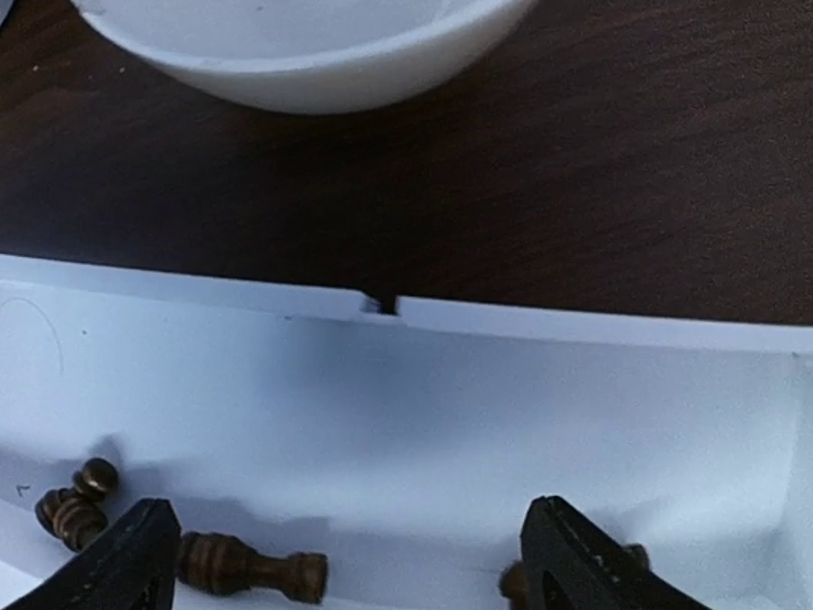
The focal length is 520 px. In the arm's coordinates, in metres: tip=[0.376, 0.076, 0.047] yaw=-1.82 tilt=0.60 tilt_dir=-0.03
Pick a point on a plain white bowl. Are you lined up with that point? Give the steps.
Plain white bowl: pixel (289, 3)
Spot straight below the gripper: (367, 493)
Error right in the image ≈ -0.018 m
Error up in the image ≈ 0.135 m
Image right, in the arm's axes = (cos(yaw), sin(yaw)) = (cos(-1.82), sin(-1.82)) = (-0.247, -0.969)
Image up, in the arm's axes = (-sin(yaw), cos(yaw)) = (0.969, -0.247)
Move = error right × image right + error up × image up = -0.018 × (-0.247, -0.969) + 0.135 × (0.969, -0.247) = (0.135, -0.016) m
Goal = tip + move = (0.376, 0.076) + (0.135, -0.016) = (0.511, 0.060) m
Length of the move = √(0.135² + (-0.016)²) = 0.136 m
Lined up (within 0.02 m)? 0.136 ≥ 0.02, so no
